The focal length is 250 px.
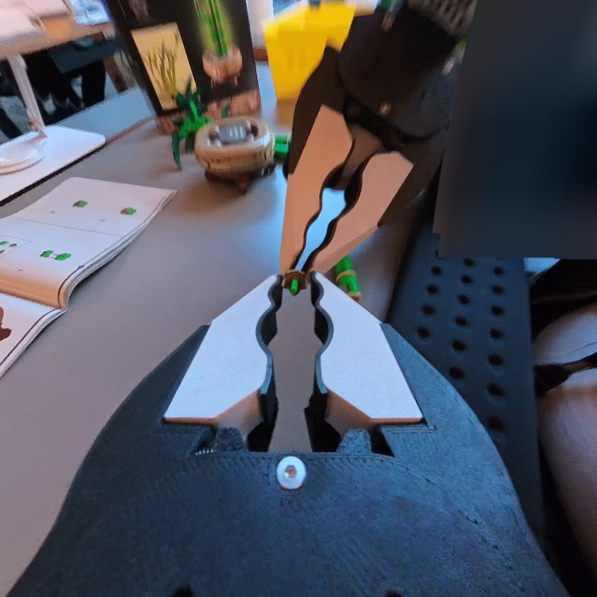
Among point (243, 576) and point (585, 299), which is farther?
point (585, 299)

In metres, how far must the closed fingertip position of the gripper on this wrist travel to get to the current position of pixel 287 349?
0.074

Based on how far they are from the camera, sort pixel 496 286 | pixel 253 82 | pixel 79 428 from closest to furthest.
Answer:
pixel 79 428 → pixel 496 286 → pixel 253 82

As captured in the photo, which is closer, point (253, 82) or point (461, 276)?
point (461, 276)

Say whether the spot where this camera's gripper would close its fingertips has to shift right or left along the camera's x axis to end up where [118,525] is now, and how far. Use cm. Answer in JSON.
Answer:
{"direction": "left", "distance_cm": 3.1}

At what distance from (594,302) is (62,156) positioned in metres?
0.716

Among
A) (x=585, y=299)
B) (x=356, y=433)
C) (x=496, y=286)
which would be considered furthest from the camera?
(x=585, y=299)

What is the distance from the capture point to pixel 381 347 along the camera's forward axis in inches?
3.33

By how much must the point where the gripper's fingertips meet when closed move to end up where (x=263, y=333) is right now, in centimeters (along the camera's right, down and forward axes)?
(-1.3, 2.8, -5.4)

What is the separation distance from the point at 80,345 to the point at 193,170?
0.278m

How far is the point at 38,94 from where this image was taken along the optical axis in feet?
4.188

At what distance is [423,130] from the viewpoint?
14.6cm

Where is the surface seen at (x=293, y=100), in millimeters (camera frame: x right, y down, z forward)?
(-9, -391, 496)

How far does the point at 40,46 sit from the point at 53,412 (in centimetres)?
45.3

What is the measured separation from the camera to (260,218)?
0.978 ft

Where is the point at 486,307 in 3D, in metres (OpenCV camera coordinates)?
(0.145, 0.007, 0.193)

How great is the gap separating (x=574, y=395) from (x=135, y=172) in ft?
1.836

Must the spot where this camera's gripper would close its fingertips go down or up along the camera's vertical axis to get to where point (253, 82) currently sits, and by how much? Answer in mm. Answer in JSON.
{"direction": "up", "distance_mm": 379}

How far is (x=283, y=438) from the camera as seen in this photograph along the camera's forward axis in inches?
6.51

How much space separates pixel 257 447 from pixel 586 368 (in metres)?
0.255

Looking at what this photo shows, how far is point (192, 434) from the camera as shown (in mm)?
61

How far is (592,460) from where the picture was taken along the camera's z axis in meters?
0.181

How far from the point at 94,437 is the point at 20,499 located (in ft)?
0.146

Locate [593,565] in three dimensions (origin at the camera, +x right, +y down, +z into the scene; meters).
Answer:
(0.205, 0.186, 0.175)

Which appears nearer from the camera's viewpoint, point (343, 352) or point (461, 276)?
point (343, 352)

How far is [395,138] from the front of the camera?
149 mm

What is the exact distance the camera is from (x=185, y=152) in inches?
15.71
